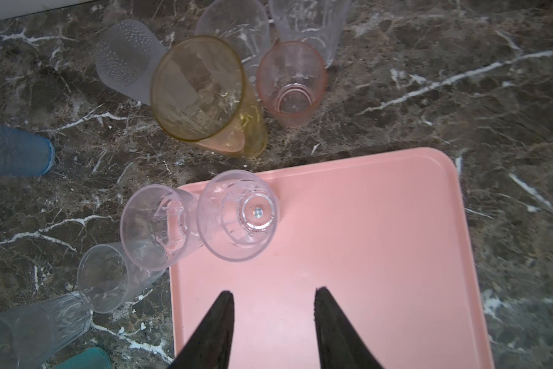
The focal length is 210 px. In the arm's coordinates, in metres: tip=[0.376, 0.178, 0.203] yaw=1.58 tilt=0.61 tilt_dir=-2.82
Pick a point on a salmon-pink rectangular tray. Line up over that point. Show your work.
Salmon-pink rectangular tray: at (372, 237)
Spot straight below the gripper: (302, 238)
Offset right in the image ≈ 0.087 m
Offset up in the image ≈ 0.003 m
Image right, in the arm's axes = (cos(yaw), sin(yaw)) = (cos(1.58), sin(1.58)) = (-0.009, 1.000)
Image up, in the arm's axes = (-sin(yaw), cos(yaw)) = (-1.000, -0.009)
Move = offset right * image right + offset up * image up = 0.087 * (-0.009, 1.000) + 0.003 * (-1.000, -0.009) = (-0.004, 0.087) m
New position = tip + move = (0.376, 0.178) + (-0.004, 0.087) = (0.372, 0.265) m
Length of the move = sqrt((-0.004)^2 + 0.087^2) = 0.087 m
Lined up before moving (within 0.02 m)? 0.087 >= 0.02, so no
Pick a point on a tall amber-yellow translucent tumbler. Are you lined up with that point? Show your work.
Tall amber-yellow translucent tumbler: at (202, 62)
Spot straight below the gripper: (302, 238)
Offset right in the image ≈ -0.074 m
Offset up in the image ≈ 0.157 m
Image right, in the arm's axes = (cos(yaw), sin(yaw)) = (cos(1.58), sin(1.58)) = (-0.009, 1.000)
Image up, in the arm's axes = (-sin(yaw), cos(yaw)) = (-1.000, -0.009)
Move = offset right * image right + offset up * image up = -0.074 * (-0.009, 1.000) + 0.157 * (-1.000, -0.009) = (-0.156, -0.075) m
New position = tip + move = (0.376, 0.178) + (-0.156, -0.075) = (0.220, 0.103) m
Length of the move = sqrt((-0.156)^2 + (-0.075)^2) = 0.173 m
Lined up (within 0.02 m)? 0.173 >= 0.02, so no
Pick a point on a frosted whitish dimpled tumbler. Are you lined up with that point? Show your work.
Frosted whitish dimpled tumbler: at (130, 51)
Spot straight below the gripper: (302, 238)
Offset right in the image ≈ -0.201 m
Offset up in the image ≈ 0.220 m
Image right, in the arm's axes = (cos(yaw), sin(yaw)) = (cos(1.58), sin(1.58)) = (-0.009, 1.000)
Image up, in the arm's axes = (-sin(yaw), cos(yaw)) = (-1.000, -0.009)
Move = offset right * image right + offset up * image up = -0.201 * (-0.009, 1.000) + 0.220 * (-1.000, -0.009) = (-0.218, -0.203) m
New position = tip + move = (0.376, 0.178) + (-0.218, -0.203) = (0.158, -0.025) m
Length of the move = sqrt((-0.218)^2 + (-0.203)^2) = 0.298 m
Lined up (within 0.02 m)? 0.298 >= 0.02, so no
